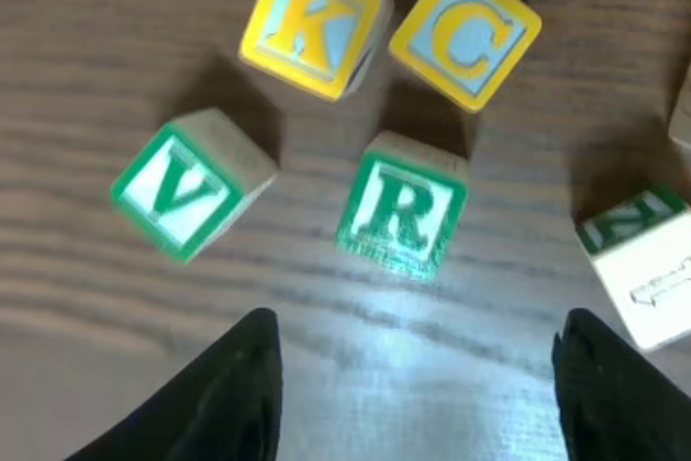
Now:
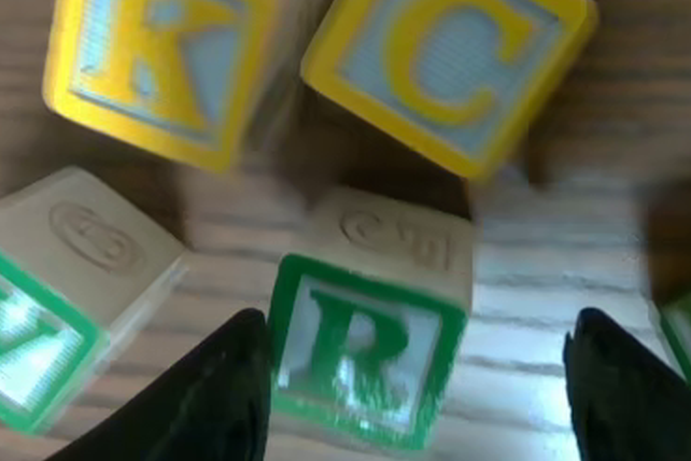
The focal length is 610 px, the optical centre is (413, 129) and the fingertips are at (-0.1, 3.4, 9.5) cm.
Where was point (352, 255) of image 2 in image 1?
[404, 154]
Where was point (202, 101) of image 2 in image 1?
[329, 58]
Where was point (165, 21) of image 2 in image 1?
[316, 12]
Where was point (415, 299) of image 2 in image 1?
[439, 179]
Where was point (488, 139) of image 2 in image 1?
[484, 86]
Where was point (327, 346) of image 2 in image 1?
[384, 207]
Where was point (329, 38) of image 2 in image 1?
[406, 27]
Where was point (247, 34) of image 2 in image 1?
[360, 23]
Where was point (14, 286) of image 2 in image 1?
[197, 160]
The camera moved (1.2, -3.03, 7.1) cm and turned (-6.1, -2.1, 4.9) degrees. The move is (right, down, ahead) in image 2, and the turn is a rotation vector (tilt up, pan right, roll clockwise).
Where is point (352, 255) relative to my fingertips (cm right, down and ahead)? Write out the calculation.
In image 1: (404, 154)
Lens distortion: small
With the camera's turn undone = (404, 154) rotated by (6.1, 2.1, -4.9) degrees = (426, 89)
Shift in y = 89 - 255 = -166 px
Pixels from centre = 89 - 129 = -40 px
Depth = (focal length · move down - pixels from centre · move ahead) / shift = (610 · (-3.03) - (-40) · 7.1) / (-166) = (-1848.3 - (-284)) / (-166) = -1564.3 / (-166) = 9.4 cm
Right of the camera = (x - centre x) · depth / focal length = (352 - 413) · 9.4 / 610 = -0.9 cm
Down from the camera = (y - centre y) · depth / focal length = (255 - 129) · 9.4 / 610 = 1.9 cm
Offset = (right, down, depth) - fingertips = (-0.9, 1.9, 9.4) - (-0.1, 3.4, 9.5) = (-0.8, -1.5, -0.1) cm
Would closing now pinch that exact spot? maybe
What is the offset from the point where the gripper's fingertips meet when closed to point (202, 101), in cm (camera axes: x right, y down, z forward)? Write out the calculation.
In image 1: (329, 58)
Lens distortion: small
With the camera's turn undone = (329, 58) rotated by (6.1, 2.1, -4.9) degrees = (342, -2)
Shift in x = 342 - 202 = 140 px
Pixels from centre = 342 - 413 = -71 px
Depth = (focal length · move right - pixels from centre · move ahead) / shift = (610 · 1.2 - (-71) · 7.1) / 140 = (732 - (-504.1)) / 140 = 1236.1 / 140 = 8.8 cm
Right of the camera = (x - centre x) · depth / focal length = (202 - 413) · 8.8 / 610 = -3.0 cm
Down from the camera = (y - centre y) · depth / focal length = (101 - 129) · 8.8 / 610 = -0.4 cm
Offset = (right, down, depth) - fingertips = (-3.0, -0.4, 8.8) - (-0.1, 3.4, 9.5) = (-2.9, -3.8, -0.7) cm
Would closing now pinch that exact spot? no
